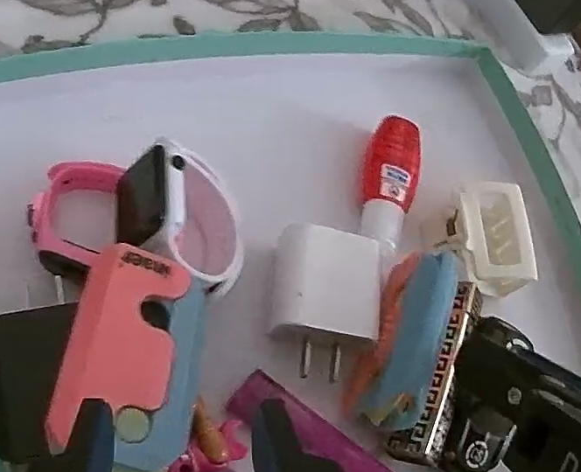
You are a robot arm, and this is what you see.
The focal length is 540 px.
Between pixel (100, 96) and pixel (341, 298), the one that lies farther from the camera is pixel (100, 96).
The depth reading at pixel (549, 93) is 14.4 inches.
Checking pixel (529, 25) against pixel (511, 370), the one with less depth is pixel (511, 370).
